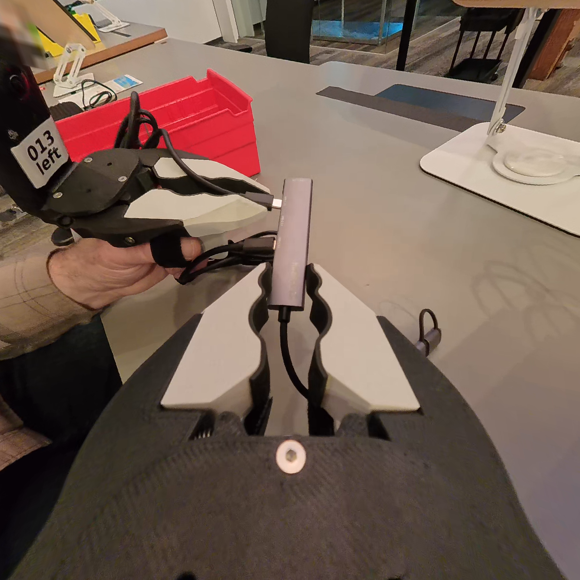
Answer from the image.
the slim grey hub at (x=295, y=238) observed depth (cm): 15.6
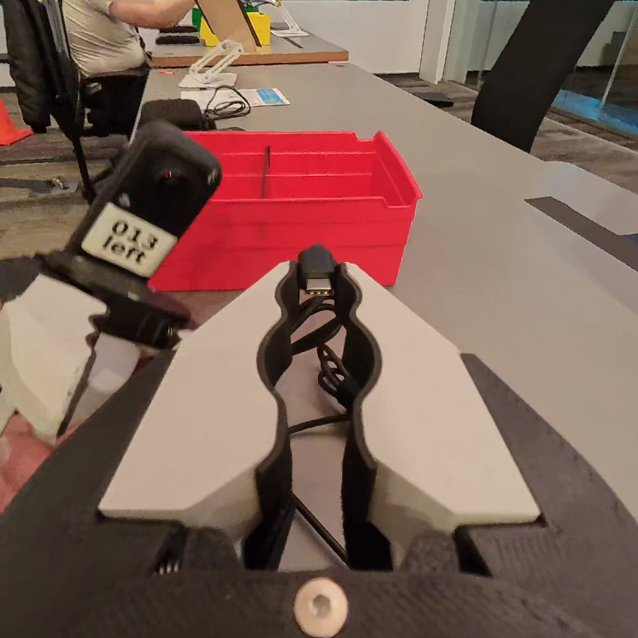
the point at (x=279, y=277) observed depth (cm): 12.0
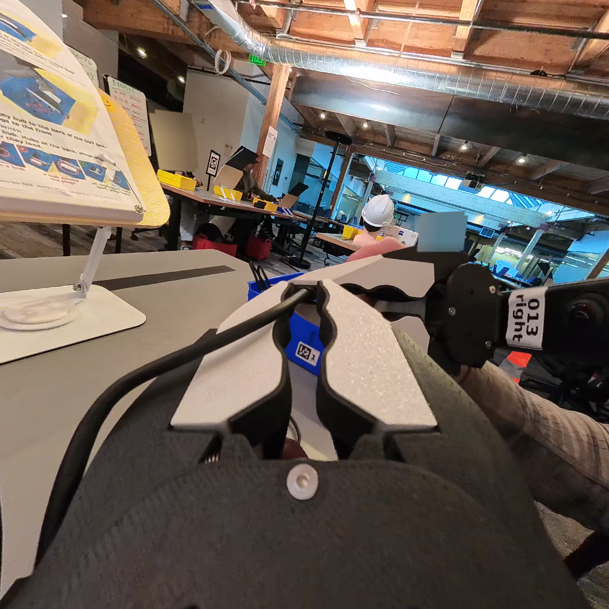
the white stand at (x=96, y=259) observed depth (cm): 39.6
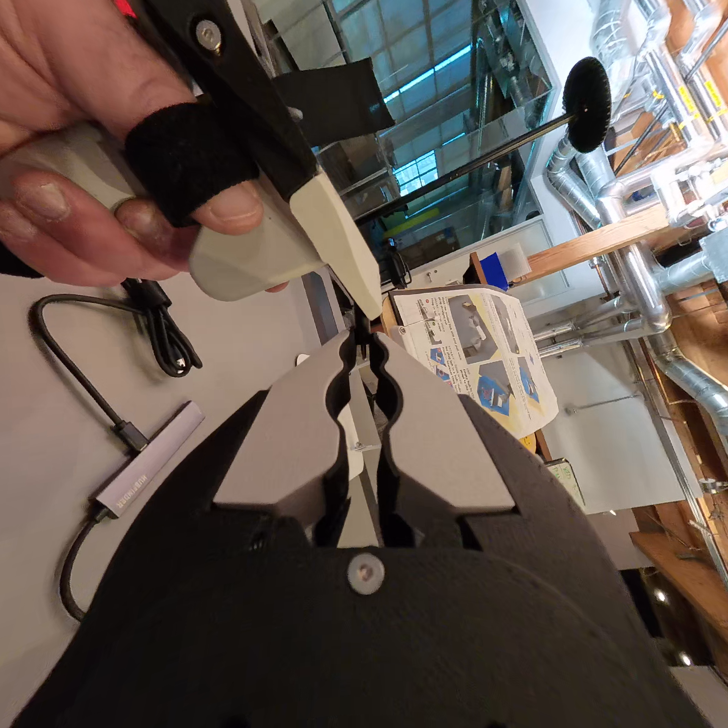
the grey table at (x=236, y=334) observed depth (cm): 38.3
